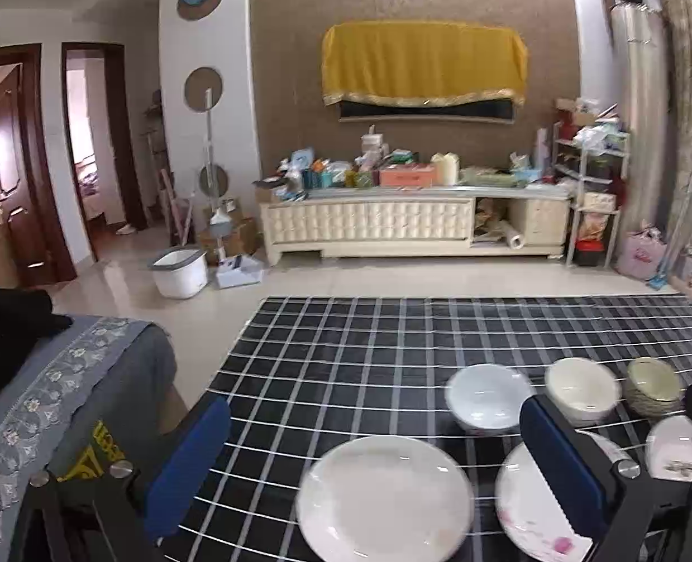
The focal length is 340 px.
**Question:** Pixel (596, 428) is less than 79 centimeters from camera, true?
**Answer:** Yes

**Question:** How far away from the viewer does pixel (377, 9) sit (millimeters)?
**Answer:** Looks like 1534 millimeters.

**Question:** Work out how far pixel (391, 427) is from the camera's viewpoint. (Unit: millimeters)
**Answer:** Depth: 419 millimeters.

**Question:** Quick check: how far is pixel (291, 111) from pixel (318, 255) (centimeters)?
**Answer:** roughly 90.9 centimeters

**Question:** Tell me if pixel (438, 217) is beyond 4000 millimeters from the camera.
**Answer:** No

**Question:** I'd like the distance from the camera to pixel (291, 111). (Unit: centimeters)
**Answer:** Somewhere near 189.7 centimeters.

